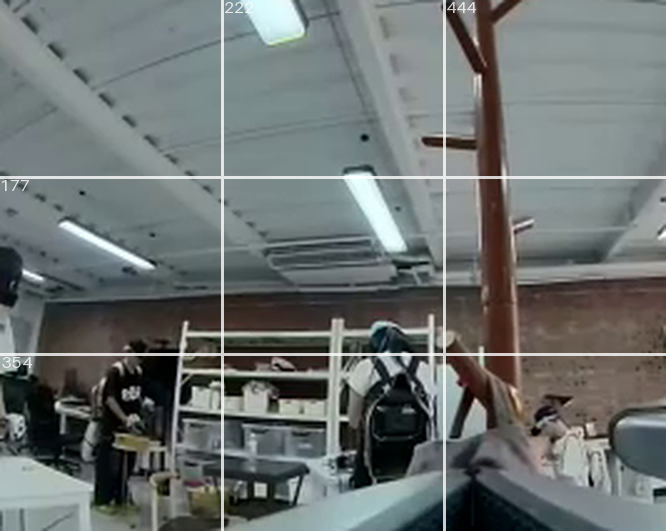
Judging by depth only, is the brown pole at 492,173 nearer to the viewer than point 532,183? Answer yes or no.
Yes
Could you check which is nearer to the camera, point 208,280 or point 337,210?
Point 337,210
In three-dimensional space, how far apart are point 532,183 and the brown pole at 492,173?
2.85 metres
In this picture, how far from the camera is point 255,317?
5.02 metres
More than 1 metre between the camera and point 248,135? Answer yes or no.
Yes
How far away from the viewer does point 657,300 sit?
3.30 metres
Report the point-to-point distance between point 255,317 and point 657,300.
5.05 metres
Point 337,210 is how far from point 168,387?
3.36 metres
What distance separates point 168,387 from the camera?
5.01 metres
